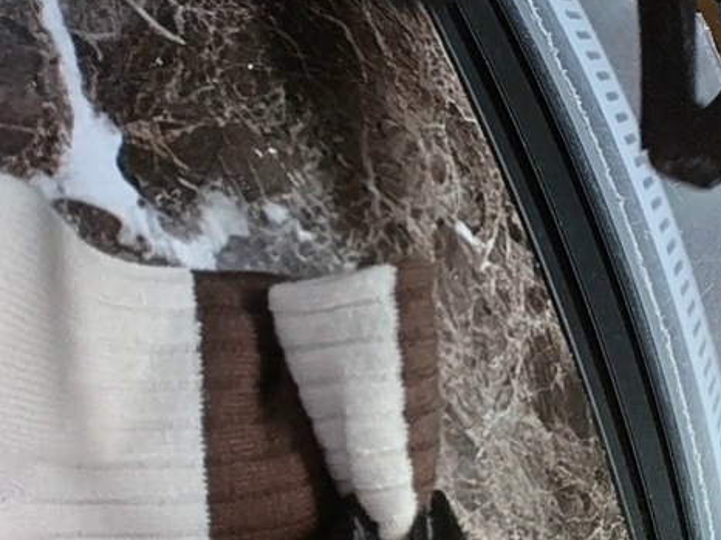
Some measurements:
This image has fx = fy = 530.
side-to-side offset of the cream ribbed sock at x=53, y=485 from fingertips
left by 50 millimetres
